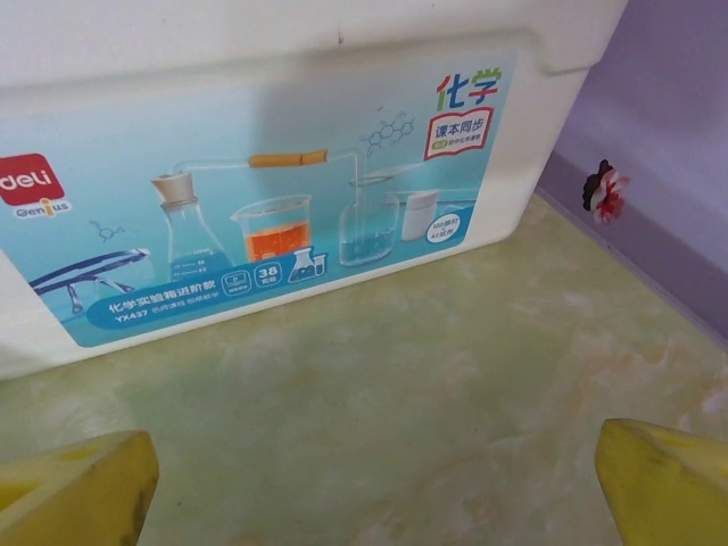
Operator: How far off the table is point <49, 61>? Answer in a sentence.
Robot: Relative to the table, the height of point <49, 61> is 128 mm.
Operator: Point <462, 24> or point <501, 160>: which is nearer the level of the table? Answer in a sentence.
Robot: The one that's lower is point <501, 160>.
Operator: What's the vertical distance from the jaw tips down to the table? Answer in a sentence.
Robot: The tool tip's height over the table is 77 mm.
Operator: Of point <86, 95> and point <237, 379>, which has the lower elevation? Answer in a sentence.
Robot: Of point <86, 95> and point <237, 379>, point <237, 379> is lower.
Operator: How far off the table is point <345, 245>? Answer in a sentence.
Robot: Point <345, 245> is 37 mm above the table.
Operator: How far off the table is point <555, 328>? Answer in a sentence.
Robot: Point <555, 328> is 0 mm above the table.
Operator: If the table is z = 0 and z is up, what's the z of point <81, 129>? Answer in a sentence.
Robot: Relative to the table, the height of point <81, 129> is 109 mm.
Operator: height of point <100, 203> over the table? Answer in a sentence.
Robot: Point <100, 203> is 84 mm above the table.
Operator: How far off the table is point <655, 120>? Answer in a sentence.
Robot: Measured up from the table, point <655, 120> is at 44 mm.
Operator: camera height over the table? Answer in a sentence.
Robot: The camera is 168 mm above the table.
